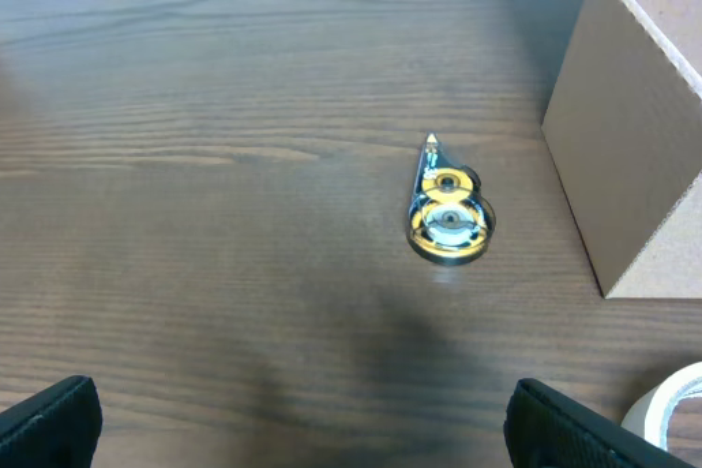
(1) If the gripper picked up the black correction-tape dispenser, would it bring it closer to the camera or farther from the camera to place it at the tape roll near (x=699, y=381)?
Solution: closer
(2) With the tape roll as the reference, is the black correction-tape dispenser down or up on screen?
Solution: up
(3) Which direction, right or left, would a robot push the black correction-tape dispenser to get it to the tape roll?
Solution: right
